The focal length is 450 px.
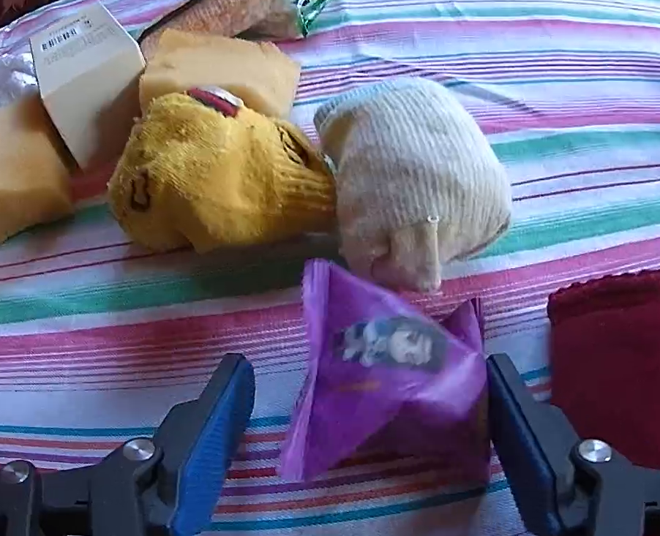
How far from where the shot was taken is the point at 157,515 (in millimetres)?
66

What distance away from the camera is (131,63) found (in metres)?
0.17

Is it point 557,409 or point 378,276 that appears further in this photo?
point 378,276

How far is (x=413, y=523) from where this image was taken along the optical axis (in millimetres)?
108

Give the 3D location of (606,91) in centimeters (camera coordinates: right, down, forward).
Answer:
(15.2, -9.6, 20.0)

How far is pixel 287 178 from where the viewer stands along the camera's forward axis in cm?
14.4

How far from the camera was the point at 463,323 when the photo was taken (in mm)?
109

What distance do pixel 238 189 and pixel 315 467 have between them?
8.4 cm

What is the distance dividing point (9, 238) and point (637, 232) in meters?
0.28

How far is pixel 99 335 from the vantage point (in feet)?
0.49

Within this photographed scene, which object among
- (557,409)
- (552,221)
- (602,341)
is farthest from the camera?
(552,221)

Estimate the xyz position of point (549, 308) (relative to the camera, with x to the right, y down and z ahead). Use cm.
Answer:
(6.8, 1.3, 12.9)

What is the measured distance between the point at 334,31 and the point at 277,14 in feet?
0.12

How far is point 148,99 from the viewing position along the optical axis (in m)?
0.17

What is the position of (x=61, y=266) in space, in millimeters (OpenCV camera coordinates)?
(-117, 1, 170)

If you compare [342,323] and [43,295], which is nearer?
[342,323]

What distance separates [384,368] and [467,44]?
21.4 centimetres

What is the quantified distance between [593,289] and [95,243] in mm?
188

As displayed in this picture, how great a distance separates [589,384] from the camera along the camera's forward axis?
0.10 metres

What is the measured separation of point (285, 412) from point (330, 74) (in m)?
0.17

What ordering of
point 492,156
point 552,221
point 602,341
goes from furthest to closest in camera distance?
point 552,221 > point 492,156 > point 602,341

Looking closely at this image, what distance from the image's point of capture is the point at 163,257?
16.7 centimetres

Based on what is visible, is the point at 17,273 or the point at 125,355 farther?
the point at 17,273
